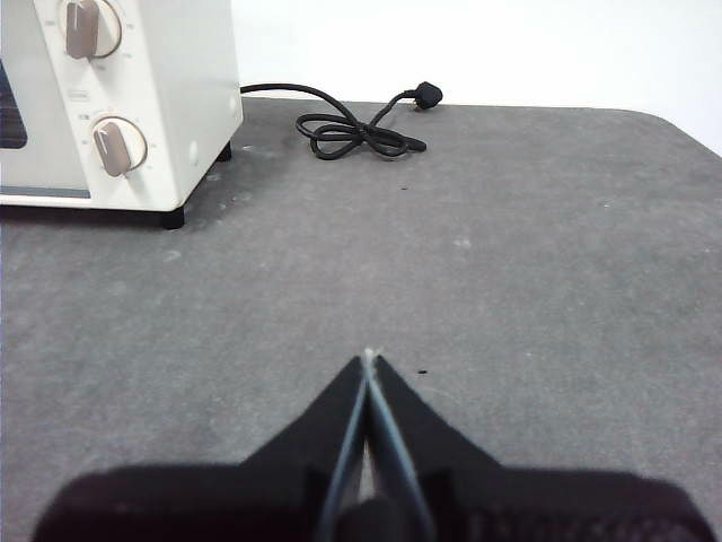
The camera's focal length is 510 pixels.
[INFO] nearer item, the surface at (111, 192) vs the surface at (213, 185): surface at (111, 192)
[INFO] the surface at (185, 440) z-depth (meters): 0.247
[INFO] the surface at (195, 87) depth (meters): 0.399
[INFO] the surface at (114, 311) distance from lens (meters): 0.324
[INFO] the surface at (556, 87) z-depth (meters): 0.718
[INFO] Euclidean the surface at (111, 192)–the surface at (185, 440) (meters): 0.208
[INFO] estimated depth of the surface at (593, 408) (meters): 0.275
